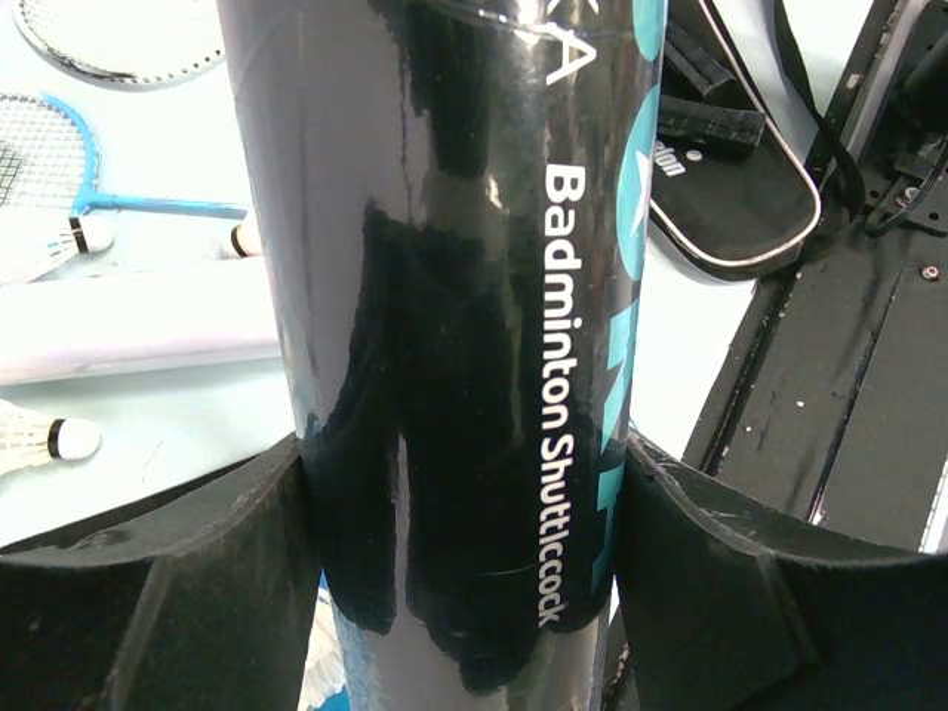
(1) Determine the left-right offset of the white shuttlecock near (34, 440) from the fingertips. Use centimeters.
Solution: 28.0 cm to the left, more or less.
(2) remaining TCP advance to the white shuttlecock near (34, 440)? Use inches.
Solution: That'd be 4.4 in.
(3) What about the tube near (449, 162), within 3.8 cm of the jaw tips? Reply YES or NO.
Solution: NO
